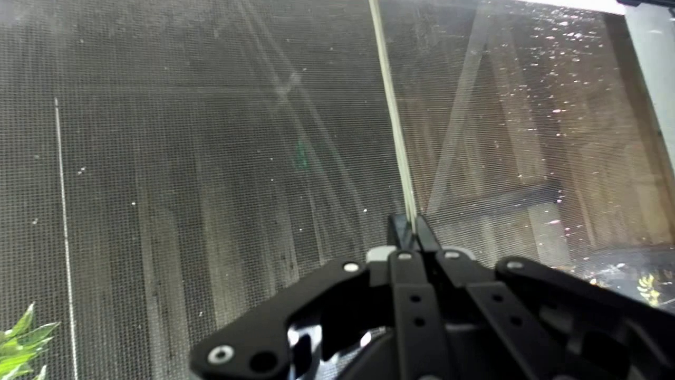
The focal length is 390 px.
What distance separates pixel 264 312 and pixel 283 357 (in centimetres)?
1.6

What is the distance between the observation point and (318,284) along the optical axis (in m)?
0.110

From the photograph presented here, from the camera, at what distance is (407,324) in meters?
0.088

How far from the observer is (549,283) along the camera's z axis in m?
0.111

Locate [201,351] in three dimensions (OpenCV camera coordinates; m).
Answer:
(-0.031, 0.035, 0.086)

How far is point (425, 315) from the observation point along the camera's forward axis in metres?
0.091

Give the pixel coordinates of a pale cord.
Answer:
(393, 114)

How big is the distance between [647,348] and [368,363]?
0.215ft

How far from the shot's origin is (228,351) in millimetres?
86

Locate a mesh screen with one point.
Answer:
[185,148]

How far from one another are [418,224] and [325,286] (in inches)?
2.31

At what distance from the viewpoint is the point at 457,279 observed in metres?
0.113

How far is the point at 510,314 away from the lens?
0.092m

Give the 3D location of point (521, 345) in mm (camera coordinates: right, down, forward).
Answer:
(37, 31, 79)

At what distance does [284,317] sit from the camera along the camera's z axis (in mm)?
96
